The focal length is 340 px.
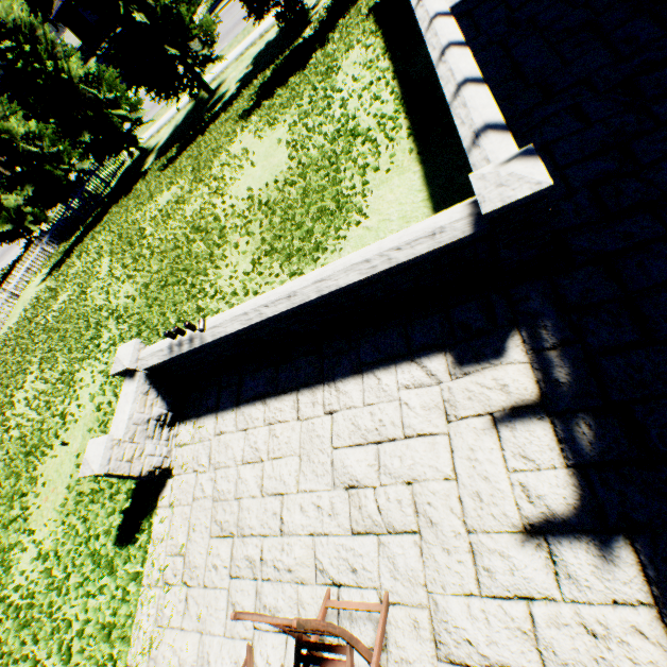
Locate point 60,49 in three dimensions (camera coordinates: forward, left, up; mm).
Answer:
(15692, 12525, 12996)

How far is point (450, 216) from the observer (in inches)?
110

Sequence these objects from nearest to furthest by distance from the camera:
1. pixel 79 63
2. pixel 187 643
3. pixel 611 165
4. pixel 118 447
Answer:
pixel 611 165 < pixel 187 643 < pixel 118 447 < pixel 79 63

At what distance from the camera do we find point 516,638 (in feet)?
7.14

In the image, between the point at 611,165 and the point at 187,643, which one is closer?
the point at 611,165

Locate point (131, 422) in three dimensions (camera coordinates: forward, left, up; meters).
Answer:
(4.42, 2.63, -1.16)

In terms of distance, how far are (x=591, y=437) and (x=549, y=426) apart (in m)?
0.25

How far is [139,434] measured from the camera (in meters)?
4.49

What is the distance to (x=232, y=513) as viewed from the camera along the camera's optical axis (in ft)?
12.6

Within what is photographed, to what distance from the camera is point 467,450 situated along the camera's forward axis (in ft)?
9.13

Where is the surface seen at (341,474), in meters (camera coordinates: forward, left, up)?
(3.31, -0.08, -1.38)

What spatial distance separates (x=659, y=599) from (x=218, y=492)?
3.91 meters

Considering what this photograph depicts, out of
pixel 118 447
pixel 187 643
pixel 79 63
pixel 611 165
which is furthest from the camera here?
pixel 79 63

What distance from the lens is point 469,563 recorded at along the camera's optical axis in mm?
2470

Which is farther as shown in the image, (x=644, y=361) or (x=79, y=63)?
(x=79, y=63)

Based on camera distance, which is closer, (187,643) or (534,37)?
(187,643)

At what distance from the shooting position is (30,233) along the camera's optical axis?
2418cm

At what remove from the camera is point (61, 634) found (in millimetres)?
4650

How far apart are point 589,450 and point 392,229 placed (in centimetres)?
311

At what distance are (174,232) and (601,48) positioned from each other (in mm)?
8630

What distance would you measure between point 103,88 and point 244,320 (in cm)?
2029

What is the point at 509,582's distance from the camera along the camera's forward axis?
7.57 feet

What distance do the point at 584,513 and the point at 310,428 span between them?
243 centimetres
